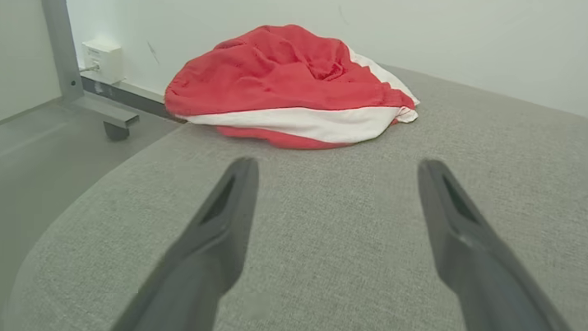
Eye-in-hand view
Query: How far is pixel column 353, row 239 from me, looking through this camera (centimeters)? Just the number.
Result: 27.1
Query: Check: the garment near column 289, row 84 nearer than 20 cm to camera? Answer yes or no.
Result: No
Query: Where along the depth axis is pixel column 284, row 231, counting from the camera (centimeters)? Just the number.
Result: 27.6
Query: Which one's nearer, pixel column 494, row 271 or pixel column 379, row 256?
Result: pixel column 494, row 271
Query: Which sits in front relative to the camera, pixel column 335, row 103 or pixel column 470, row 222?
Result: pixel column 470, row 222
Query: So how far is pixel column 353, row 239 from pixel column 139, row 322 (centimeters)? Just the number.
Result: 21.7
